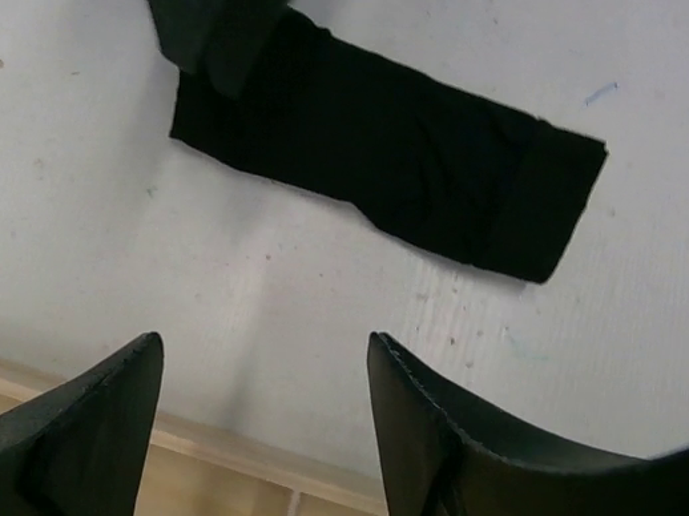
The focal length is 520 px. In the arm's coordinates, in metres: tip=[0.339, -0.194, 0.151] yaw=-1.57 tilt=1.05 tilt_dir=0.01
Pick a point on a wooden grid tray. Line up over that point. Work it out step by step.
Wooden grid tray: pixel (221, 491)
Spot straight below the gripper: (280, 355)
Error right in the image ≈ -0.029 m
Error up in the image ≈ -0.069 m
Image right, in the arm's axes = (cos(yaw), sin(yaw)) = (cos(-1.57), sin(-1.57)) = (0.001, -1.000)
Image up, in the arm's axes = (-sin(yaw), cos(yaw)) = (1.000, 0.001)
Move = error right × image right + error up × image up = -0.029 × (0.001, -1.000) + (-0.069) × (1.000, 0.001) = (-0.069, 0.029) m
New position = tip + move = (0.339, -0.194) + (-0.069, 0.029) = (0.270, -0.165) m
Length of the move = √((-0.069)² + 0.029²) = 0.075 m
Lined up already (within 0.02 m)? 0.075 ≥ 0.02, so no
